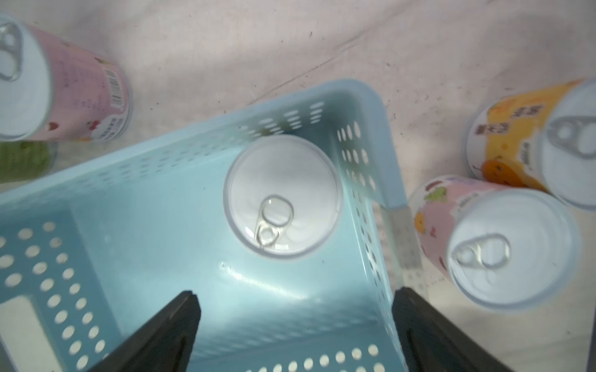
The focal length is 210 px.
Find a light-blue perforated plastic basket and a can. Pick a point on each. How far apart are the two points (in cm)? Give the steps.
Light-blue perforated plastic basket: at (131, 239), depth ≈ 20.9 cm
Can: at (499, 238), depth ≈ 12.9 cm
Offset in the image plane ≈ 29.1 cm
Depth offset = 20.9 - 12.9 = 8.0 cm
Distance = sqrt(offset in the image plane^2 + depth offset^2) = sqrt(29.1^2 + 8.0^2) = 30.2 cm
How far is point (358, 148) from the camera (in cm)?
12.4
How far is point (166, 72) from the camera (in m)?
0.186
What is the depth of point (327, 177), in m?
0.127
